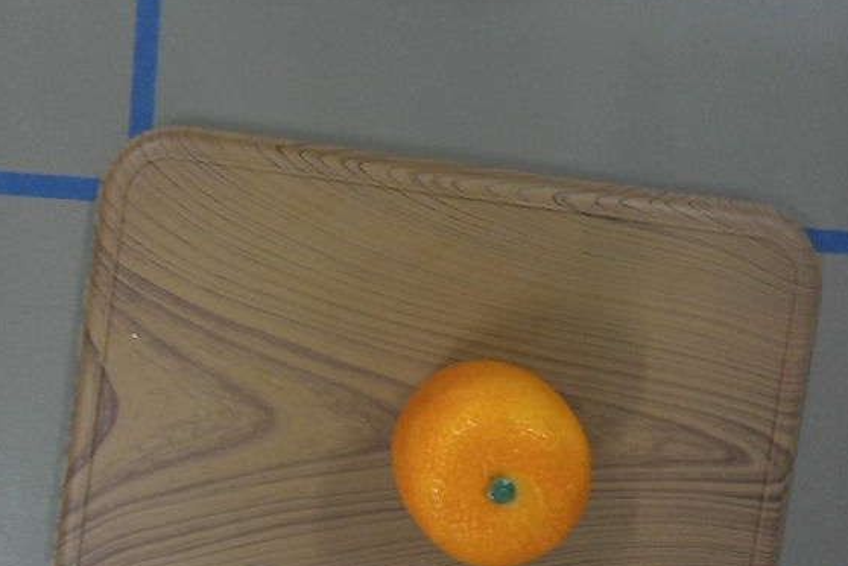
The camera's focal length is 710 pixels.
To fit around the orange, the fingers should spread 0.068 m.
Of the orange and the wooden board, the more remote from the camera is the wooden board.
